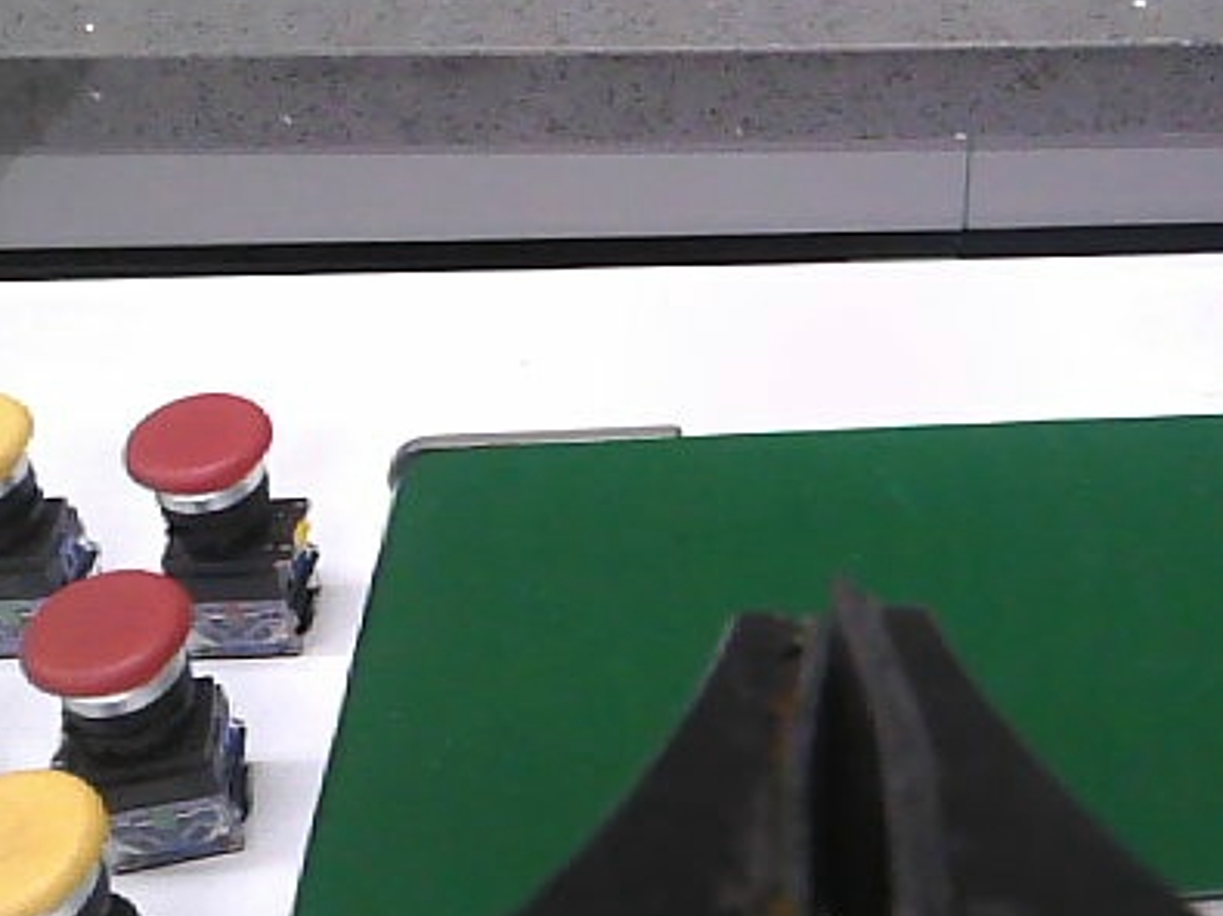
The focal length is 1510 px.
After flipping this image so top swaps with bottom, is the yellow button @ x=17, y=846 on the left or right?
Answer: left
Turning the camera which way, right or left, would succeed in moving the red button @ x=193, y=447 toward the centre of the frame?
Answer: left
